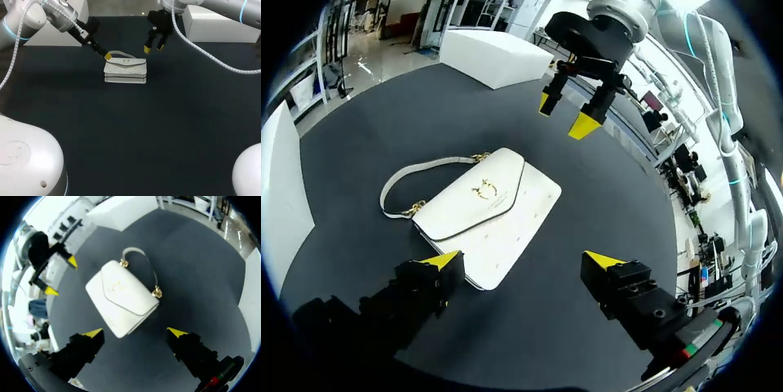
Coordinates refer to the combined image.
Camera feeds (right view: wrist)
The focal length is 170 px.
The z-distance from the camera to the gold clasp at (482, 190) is 9.4 inches.
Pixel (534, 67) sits 21.8 inches from the camera.
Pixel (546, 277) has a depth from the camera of 10.4 inches.
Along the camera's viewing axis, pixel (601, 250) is 13.4 inches out.
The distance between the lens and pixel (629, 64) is 100.1 inches.
